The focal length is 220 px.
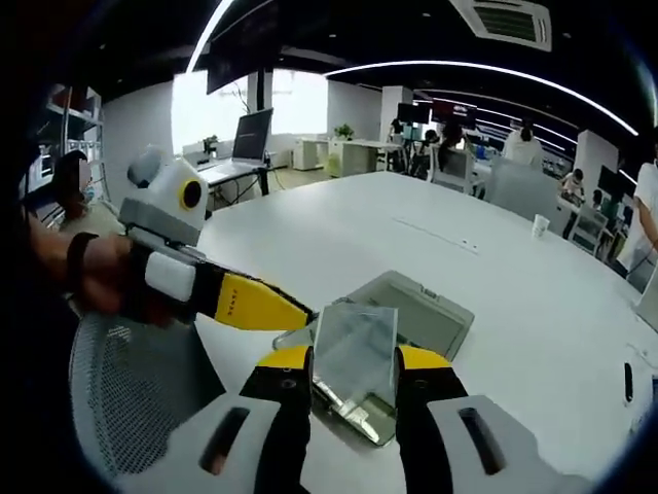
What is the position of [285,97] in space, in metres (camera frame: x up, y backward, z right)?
(3.527, -3.981, -1.417)

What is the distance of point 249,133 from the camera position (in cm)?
80.9

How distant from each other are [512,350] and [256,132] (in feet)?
3.495

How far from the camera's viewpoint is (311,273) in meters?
0.403

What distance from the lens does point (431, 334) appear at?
0.847ft

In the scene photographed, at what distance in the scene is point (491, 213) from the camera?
78.0 centimetres

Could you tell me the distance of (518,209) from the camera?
3.005 ft

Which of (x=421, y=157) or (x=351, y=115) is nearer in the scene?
(x=421, y=157)

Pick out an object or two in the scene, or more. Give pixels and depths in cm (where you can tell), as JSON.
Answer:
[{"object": "fixture", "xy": [432, 314], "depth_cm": 29.3}, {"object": "clear divider", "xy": [355, 345]}]

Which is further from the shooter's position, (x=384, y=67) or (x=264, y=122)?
(x=384, y=67)

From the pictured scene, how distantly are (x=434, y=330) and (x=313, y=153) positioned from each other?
4.819m

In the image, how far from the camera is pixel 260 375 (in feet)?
0.233

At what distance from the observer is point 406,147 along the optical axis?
4.008 metres

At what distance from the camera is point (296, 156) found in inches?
177.23

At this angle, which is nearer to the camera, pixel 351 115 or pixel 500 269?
pixel 500 269

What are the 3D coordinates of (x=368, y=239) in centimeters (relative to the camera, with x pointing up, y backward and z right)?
(2.4, -52.4, 5.4)

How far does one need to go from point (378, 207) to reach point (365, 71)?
5770mm

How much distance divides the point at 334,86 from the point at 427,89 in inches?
106.64
